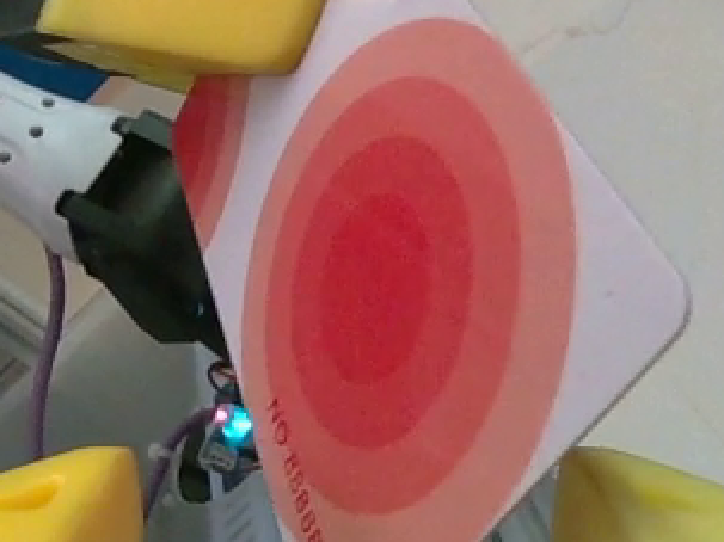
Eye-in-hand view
3D dist the spot at pixel <402, 411> to the spot at pixel <127, 208> (millimetres) = 342
lens-to-spot at pixel <402, 411> distance (millimetres) = 89
spatial distance the spot at pixel <560, 328> to the spot at pixel <440, 421> (millimetres) = 16
the spot at pixel <560, 328> camera range (millimetres) = 74
closer to camera (the spot at pixel <431, 189> vs the spot at pixel <127, 208>) = spot at pixel <431, 189>
